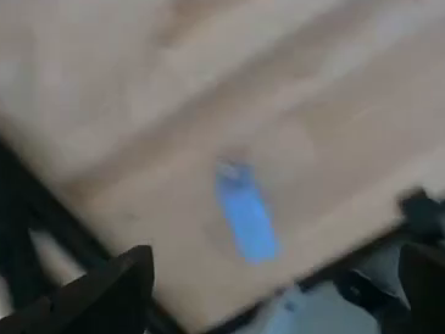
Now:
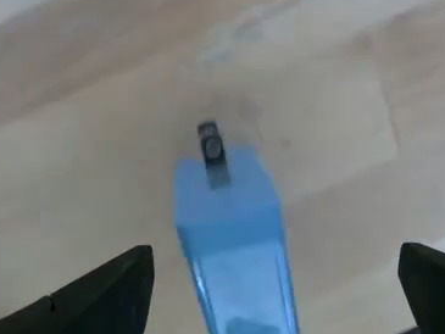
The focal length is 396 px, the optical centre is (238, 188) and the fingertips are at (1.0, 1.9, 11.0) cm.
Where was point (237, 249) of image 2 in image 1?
[245, 213]
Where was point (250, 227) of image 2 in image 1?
[249, 203]
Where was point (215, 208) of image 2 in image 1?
[234, 197]
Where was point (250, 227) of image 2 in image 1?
[249, 203]
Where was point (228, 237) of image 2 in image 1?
[241, 208]
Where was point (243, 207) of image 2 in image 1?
[246, 195]
